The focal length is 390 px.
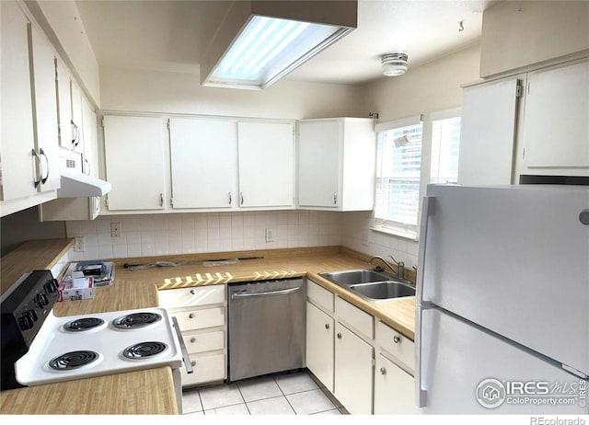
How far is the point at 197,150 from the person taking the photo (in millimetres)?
3162

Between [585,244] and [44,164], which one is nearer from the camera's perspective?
[585,244]

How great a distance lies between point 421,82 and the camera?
111 inches

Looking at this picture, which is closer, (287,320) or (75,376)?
(75,376)

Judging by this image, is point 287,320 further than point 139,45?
Yes

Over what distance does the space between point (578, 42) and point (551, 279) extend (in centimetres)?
94

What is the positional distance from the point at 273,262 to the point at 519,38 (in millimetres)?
2476

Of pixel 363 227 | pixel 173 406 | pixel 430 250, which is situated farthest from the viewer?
pixel 363 227

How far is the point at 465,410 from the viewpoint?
141cm

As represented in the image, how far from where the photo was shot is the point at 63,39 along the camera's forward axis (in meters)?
1.59

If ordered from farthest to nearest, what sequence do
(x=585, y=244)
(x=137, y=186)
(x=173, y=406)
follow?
(x=137, y=186) → (x=173, y=406) → (x=585, y=244)

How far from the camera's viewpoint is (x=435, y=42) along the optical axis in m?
2.31

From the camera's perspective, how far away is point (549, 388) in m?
1.12

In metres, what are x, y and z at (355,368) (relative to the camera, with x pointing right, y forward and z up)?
(0.40, 2.55, -1.02)

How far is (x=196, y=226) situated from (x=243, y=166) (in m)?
0.70

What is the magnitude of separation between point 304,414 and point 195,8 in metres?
2.60

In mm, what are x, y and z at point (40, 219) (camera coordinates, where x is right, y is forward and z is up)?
(-1466, 2260, -40)

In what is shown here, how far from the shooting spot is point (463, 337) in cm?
141

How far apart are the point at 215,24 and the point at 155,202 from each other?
1542mm

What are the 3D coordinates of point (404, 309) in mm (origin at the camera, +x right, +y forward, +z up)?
(639, 2271, -564)

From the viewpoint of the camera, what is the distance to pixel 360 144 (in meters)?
3.32

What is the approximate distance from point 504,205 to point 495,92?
0.78 metres

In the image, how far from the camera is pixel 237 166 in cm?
328
